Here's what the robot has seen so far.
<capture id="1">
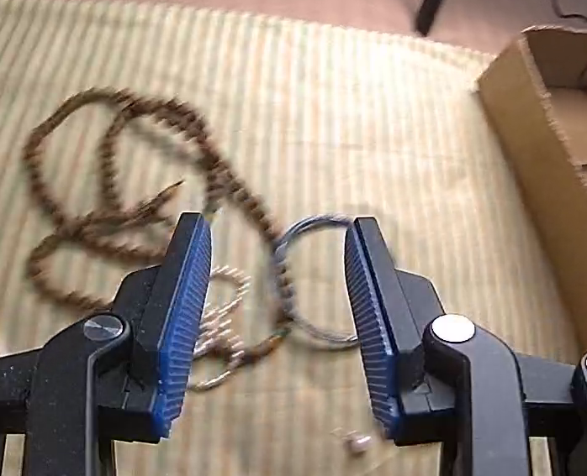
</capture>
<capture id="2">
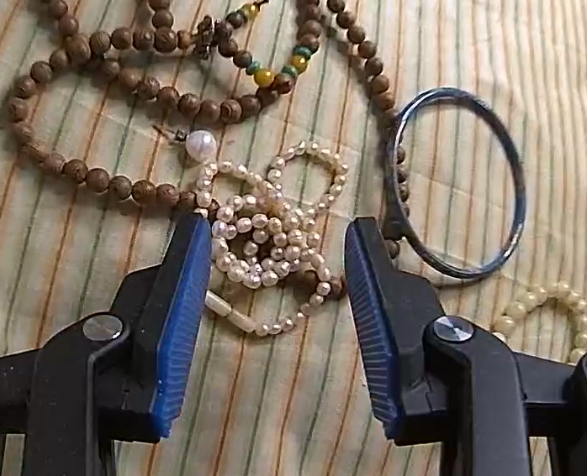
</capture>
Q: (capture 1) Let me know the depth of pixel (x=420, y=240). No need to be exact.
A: About 12 inches
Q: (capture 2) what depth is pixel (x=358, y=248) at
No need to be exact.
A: About 4 inches
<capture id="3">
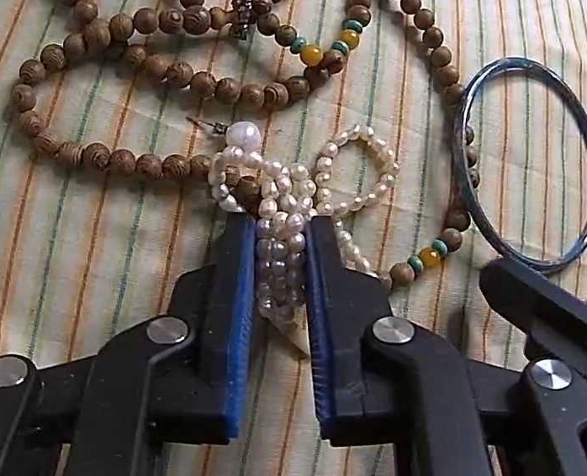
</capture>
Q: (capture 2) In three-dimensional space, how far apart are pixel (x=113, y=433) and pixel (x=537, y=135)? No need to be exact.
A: About 8 inches
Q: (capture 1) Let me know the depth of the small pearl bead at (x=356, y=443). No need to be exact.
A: About 10 inches
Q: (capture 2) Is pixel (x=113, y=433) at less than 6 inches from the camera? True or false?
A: True
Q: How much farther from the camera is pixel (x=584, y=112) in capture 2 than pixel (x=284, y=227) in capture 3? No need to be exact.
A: 4 inches
